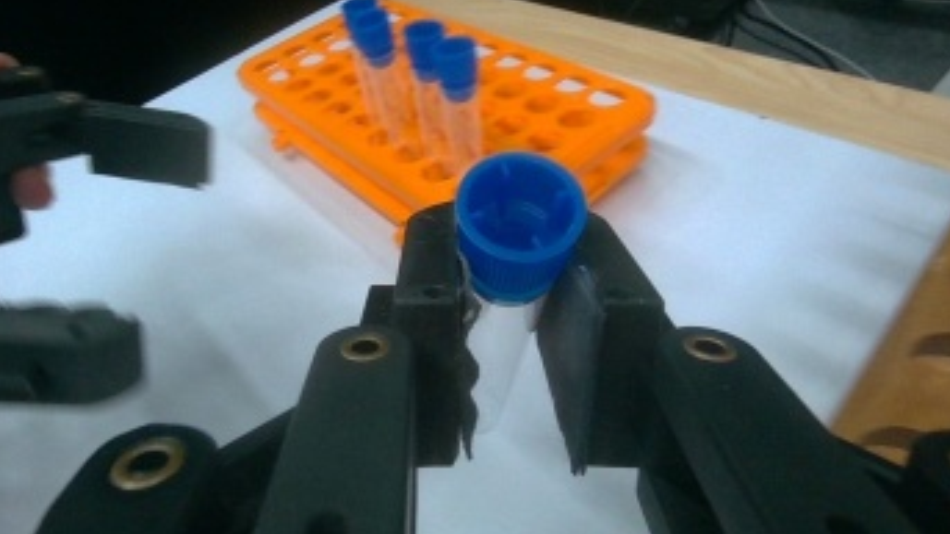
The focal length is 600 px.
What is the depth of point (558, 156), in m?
0.266
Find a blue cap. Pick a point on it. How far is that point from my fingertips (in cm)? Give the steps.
Where the fingertips would meet: at (489, 258), depth ≈ 11.2 cm
Blue cap: at (452, 51), depth ≈ 20.9 cm
Forward = object depth − fingertip depth = 20.9 − 11.2 = 9.7 cm
Right of the fingertips ≈ -0.5 cm
Down from the fingertips ≈ -6.6 cm
Total distance = √(forward² + right² + down²) = √(9.7² + (-0.5)² + (-6.6)²) = 11.7 cm
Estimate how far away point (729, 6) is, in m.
1.594
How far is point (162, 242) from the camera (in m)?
0.350
